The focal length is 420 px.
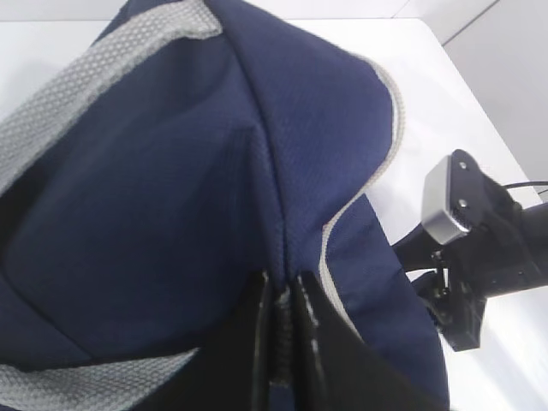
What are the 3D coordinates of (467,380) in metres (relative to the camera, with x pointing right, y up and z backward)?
(0.212, -0.208, -0.467)

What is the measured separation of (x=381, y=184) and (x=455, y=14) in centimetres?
48.6

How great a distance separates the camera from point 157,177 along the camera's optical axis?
0.111m

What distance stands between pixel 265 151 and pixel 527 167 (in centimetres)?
88.9

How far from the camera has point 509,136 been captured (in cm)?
84.9

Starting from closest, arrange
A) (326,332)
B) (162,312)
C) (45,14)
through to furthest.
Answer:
(326,332) → (162,312) → (45,14)

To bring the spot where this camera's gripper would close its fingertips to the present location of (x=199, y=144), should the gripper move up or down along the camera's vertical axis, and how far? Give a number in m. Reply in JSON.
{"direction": "up", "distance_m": 0.048}

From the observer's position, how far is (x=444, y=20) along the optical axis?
84.0 cm

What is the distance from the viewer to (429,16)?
0.803 m

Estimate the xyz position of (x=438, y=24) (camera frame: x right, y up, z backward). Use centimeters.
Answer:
(32.6, 33.1, -84.1)

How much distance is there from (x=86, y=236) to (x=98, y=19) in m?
0.397

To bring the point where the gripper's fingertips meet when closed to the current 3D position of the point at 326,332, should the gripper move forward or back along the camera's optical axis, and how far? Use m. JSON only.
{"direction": "back", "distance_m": 0.035}

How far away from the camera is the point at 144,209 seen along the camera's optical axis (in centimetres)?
11.2

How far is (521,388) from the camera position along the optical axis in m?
0.511

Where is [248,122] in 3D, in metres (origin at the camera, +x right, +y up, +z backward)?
(-0.006, 0.017, -0.107)

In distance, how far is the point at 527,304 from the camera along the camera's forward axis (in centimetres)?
59.3

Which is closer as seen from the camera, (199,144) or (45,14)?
(199,144)

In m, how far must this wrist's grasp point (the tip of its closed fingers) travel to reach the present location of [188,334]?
0.028

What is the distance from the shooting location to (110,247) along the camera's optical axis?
0.377 ft

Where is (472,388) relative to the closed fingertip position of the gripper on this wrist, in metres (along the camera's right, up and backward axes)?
(0.215, -0.180, -0.346)

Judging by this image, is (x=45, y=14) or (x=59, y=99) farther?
(x=45, y=14)

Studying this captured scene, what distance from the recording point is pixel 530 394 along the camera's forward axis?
1.694ft

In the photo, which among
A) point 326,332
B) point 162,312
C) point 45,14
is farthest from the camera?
point 45,14

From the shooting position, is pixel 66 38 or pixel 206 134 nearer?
pixel 206 134

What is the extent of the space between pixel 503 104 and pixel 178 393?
0.935 meters

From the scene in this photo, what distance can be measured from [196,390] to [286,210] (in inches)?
1.94
